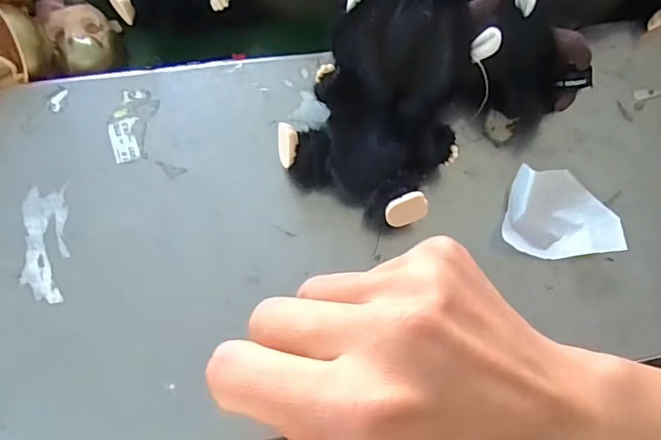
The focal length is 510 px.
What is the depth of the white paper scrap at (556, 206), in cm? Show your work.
Edge pixels: (501, 230), (624, 231)
Real size ≈ 8.0 cm
Size in the image = √((624 − 501)² + (231 − 230)²) = 123 px
Distance = focal length × real size / size in the image = 510 × 8.0 / 123 = 33.2 cm
